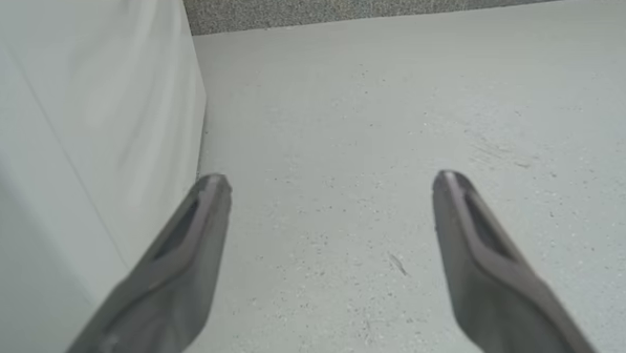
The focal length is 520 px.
- the spot at (94, 59) camera range: 375mm.
- camera-nearest of the spot at (348, 205) and the spot at (558, 67): The spot at (348, 205).
- the spot at (539, 251) compared to the spot at (88, 276), nearer: The spot at (88, 276).
